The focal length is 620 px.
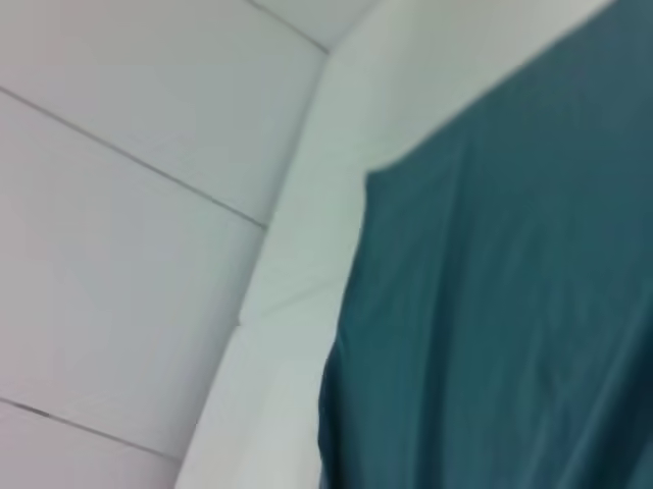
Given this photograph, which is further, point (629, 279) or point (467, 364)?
point (467, 364)

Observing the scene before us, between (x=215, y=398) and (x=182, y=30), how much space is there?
24.97 inches

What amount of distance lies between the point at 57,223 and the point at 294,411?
501 mm

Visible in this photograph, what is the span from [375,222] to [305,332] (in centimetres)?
15.5

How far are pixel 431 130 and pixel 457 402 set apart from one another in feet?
1.11

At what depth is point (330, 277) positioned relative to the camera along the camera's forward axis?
729 millimetres

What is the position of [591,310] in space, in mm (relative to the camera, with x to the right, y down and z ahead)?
(152, 37, 367)

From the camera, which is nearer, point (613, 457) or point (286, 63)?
point (613, 457)

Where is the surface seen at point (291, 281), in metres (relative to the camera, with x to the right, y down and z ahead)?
(-0.056, 0.047, 0.836)

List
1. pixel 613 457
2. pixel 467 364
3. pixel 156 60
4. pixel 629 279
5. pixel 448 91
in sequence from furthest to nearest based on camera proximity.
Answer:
pixel 156 60 > pixel 448 91 > pixel 467 364 > pixel 629 279 > pixel 613 457

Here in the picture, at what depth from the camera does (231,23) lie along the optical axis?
1.13 metres

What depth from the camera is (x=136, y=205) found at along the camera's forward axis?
0.98 metres

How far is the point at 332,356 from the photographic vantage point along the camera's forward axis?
602 mm

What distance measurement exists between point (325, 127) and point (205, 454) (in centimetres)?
54.0

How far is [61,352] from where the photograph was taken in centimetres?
88.7

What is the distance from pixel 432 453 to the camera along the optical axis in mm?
421

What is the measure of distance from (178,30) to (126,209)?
1.110ft

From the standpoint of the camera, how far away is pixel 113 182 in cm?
97.2

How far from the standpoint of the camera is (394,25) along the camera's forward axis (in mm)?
961

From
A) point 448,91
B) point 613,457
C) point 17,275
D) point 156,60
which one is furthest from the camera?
point 156,60

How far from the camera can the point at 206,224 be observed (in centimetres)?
103.1

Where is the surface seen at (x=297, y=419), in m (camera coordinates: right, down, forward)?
(-0.036, 0.175, 0.631)

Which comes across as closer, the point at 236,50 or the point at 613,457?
the point at 613,457
